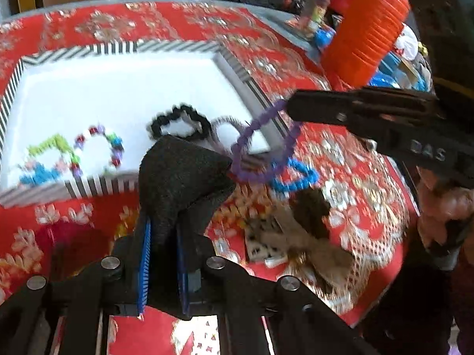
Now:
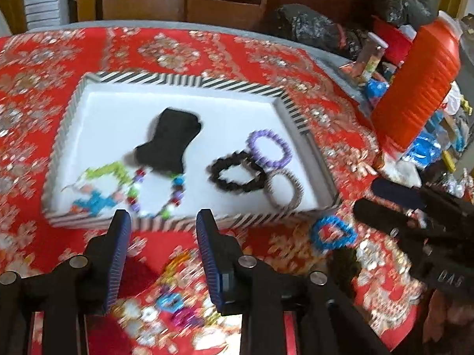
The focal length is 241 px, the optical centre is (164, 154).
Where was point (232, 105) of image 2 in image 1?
[170, 64]
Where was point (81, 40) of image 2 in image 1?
[20, 30]
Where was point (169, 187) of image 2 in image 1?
[108, 149]
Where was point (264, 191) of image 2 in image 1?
[209, 140]
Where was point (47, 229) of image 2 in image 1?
[0, 212]
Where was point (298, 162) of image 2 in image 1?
[243, 109]
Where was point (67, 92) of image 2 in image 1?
[7, 80]
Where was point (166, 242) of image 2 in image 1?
[112, 203]
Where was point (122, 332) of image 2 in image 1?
hidden
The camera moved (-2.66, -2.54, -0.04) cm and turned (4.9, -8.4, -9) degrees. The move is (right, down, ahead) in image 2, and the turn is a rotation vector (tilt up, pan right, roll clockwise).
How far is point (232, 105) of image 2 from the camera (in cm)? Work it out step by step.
Match in image 1: (170, 64)
Lens distortion: too large to triangulate
Depth by eye ≈ 37.3 cm
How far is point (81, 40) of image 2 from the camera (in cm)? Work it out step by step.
Match in image 1: (20, 30)
Lens distortion: too large to triangulate
Depth by eye ≈ 49.6 cm
